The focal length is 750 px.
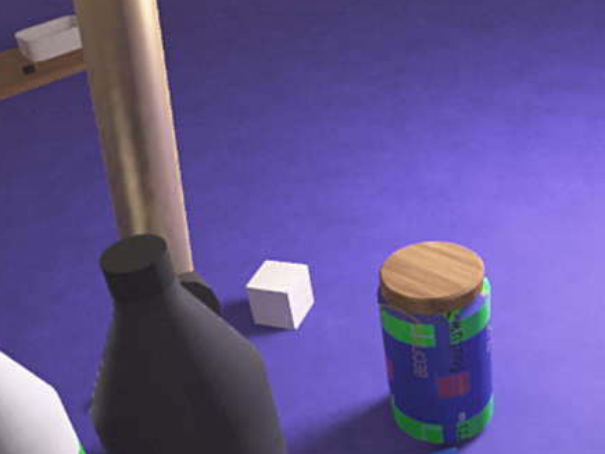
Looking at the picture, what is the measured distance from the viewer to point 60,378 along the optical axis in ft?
2.45

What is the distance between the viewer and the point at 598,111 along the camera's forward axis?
1061 mm

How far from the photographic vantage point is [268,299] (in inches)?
29.43

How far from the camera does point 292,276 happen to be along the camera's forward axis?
753 mm

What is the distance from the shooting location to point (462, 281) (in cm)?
53.9

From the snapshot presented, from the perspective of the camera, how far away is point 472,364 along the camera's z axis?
0.56 m

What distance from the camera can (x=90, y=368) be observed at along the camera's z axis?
0.75m

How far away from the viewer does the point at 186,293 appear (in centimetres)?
33.6
